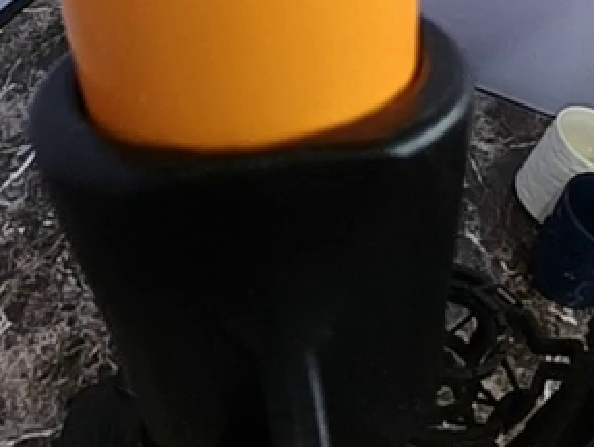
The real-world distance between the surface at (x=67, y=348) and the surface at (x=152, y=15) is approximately 45.1 centimeters.
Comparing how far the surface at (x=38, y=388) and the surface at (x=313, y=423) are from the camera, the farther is the surface at (x=38, y=388).
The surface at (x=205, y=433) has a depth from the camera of 6.8 centimeters.
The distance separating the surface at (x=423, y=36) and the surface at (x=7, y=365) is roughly 44.6 centimeters.
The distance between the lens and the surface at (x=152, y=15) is 4.7 centimeters.
